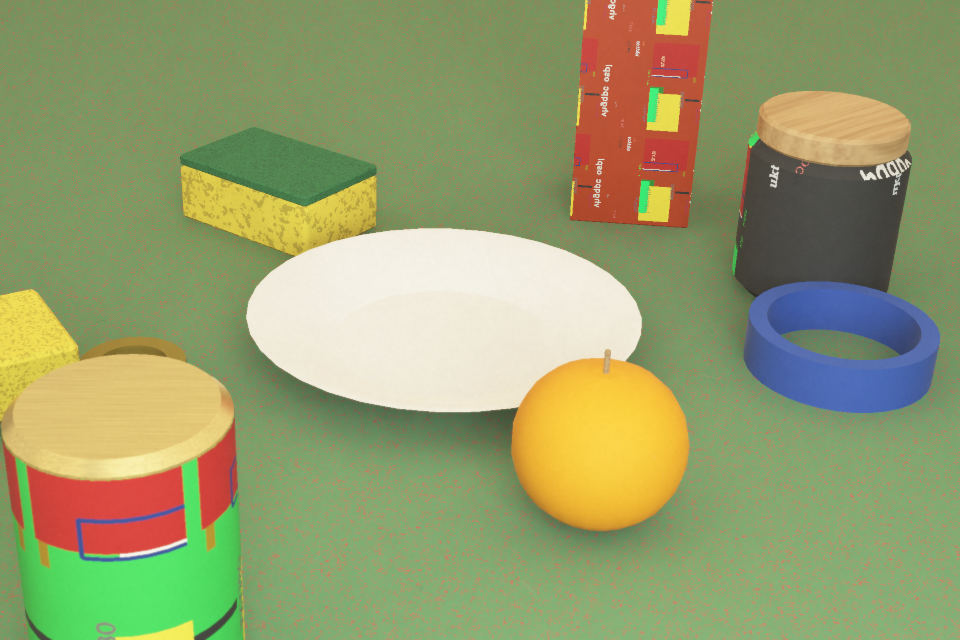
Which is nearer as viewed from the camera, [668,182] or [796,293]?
[796,293]

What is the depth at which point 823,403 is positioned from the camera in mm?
706

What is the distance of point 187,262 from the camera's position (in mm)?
823

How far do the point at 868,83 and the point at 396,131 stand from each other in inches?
15.33

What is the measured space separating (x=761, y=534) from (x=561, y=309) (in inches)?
7.76

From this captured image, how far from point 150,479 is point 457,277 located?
367 mm

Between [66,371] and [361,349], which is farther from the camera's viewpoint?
[361,349]

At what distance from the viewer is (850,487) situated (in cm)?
64.8

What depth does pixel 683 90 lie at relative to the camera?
0.850 m

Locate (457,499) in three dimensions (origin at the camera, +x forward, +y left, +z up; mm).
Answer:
(629, 10, -77)

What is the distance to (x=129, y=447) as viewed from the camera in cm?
45.5

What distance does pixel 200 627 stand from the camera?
0.489 metres

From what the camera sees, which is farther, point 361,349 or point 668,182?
point 668,182

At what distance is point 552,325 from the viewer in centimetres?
76.2

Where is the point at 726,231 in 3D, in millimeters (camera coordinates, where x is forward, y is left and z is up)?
(889, -149, 53)

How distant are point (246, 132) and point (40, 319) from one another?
25.0cm

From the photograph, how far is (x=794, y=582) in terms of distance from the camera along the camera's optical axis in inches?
23.10
